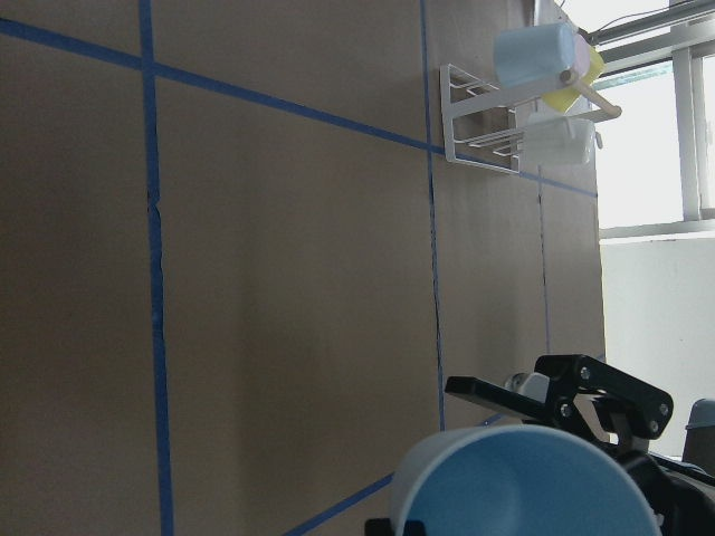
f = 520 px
Answer this for the image: the spot at pixel x=186, y=340 closer to the camera than the spot at pixel x=484, y=486?
1. Yes
2. No
Answer: 2.
Can you tell how far the spot at pixel x=467, y=317 is from the camera?
1. 75.0cm
2. 149.7cm
3. 298.6cm
Answer: 1.
I'd like the distance from the camera to the spot at pixel x=220, y=471.
1. 78.2cm
2. 41.6cm
3. 11.8cm
4. 22.2cm
Answer: 2.
Depth to the spot at pixel x=123, y=342, please.
1. 8.2cm
2. 75.6cm
3. 36.0cm
4. 17.1cm
Answer: 3.
how far away is the spot at pixel x=212, y=169 from the camera in this shot
1. 60.0cm
2. 42.3cm
Answer: 2.
